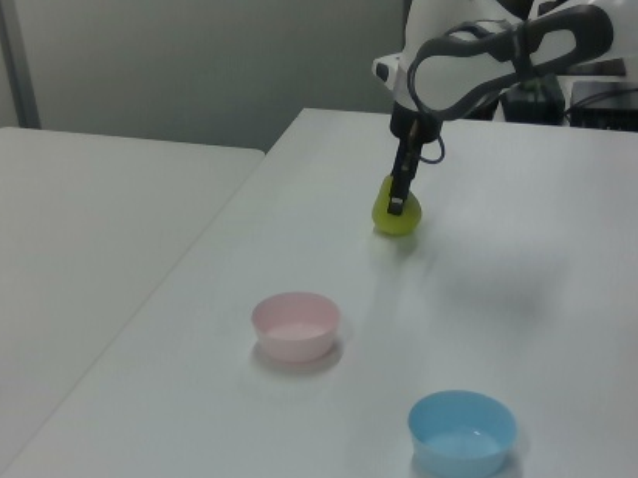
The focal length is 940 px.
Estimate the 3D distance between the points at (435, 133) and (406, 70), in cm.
10.9
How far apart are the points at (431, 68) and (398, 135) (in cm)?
20.7
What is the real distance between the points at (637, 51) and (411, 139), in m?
0.36
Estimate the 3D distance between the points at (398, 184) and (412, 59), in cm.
18.1
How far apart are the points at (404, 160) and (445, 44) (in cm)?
23.6
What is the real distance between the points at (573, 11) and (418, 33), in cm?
25.1
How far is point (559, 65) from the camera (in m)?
1.06
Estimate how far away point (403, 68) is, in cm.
128.9
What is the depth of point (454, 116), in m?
1.17
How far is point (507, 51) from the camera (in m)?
1.08
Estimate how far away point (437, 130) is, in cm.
134.2
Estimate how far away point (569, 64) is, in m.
1.05
